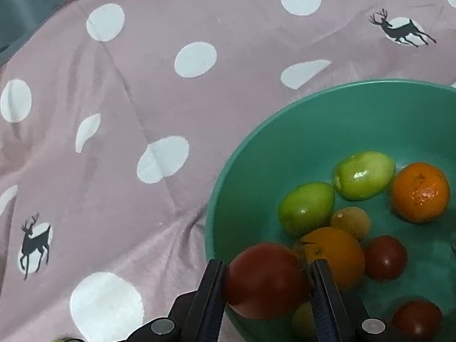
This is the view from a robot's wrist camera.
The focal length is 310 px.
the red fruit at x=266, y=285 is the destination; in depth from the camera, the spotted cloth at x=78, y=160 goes closer
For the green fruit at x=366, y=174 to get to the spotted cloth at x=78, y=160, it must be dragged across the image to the left.
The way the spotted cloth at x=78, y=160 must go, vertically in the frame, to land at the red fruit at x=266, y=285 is down.
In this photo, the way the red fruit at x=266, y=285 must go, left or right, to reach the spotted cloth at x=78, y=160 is left.
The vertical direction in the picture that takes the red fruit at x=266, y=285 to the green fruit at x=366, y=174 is up.
